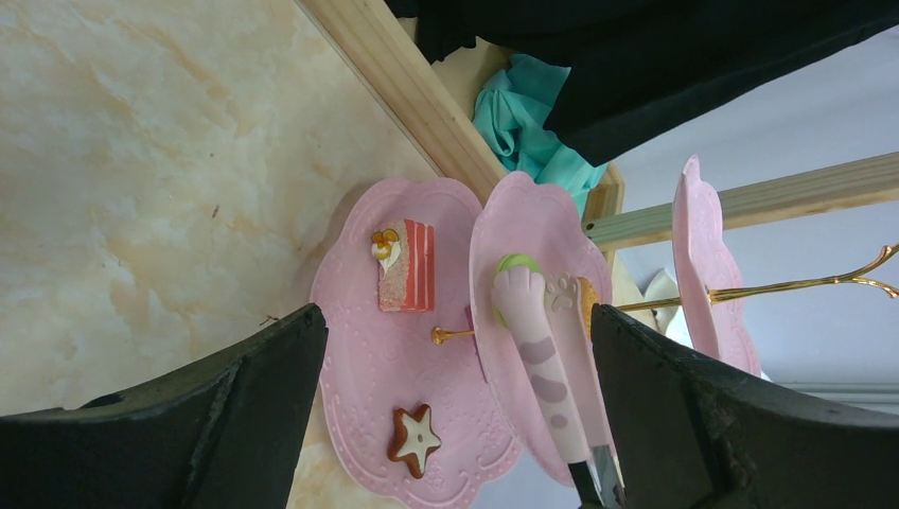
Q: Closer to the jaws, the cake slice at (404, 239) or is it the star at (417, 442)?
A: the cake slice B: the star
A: A
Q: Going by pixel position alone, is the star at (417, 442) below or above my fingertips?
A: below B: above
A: A
